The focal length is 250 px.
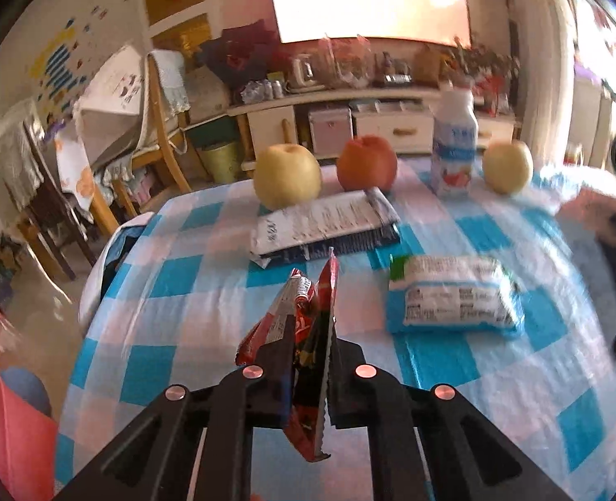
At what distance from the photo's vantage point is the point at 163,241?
29.6 centimetres

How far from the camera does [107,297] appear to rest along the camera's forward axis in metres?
0.226

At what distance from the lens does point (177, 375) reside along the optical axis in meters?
0.158

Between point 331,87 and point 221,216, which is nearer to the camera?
point 221,216

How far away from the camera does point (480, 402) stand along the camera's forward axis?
112 mm

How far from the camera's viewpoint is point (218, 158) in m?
1.340

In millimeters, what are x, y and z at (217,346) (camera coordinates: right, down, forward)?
(-69, 72, 176)

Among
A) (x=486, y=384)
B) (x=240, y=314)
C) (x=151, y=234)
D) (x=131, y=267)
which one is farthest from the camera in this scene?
(x=151, y=234)

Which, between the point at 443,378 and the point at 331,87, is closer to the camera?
the point at 443,378

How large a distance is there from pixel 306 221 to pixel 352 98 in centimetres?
123.4

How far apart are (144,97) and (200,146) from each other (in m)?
0.518

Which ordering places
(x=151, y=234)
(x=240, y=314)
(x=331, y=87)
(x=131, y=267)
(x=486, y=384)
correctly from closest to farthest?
1. (x=486, y=384)
2. (x=240, y=314)
3. (x=131, y=267)
4. (x=151, y=234)
5. (x=331, y=87)

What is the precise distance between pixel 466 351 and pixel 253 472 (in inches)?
6.30

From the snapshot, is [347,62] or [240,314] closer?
[240,314]

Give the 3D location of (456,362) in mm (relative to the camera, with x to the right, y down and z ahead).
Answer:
(100, 75, 138)

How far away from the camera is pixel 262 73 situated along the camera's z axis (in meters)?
1.109

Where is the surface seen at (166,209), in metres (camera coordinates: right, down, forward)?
(-0.230, -0.068, 0.365)

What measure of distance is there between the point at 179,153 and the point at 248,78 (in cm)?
55.0

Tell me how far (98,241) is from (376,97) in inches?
74.35

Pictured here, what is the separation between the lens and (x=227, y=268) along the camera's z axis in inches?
9.46

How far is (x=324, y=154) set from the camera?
127.7cm

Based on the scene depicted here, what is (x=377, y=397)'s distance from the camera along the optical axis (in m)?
0.063

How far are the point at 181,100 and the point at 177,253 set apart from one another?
1.201 m
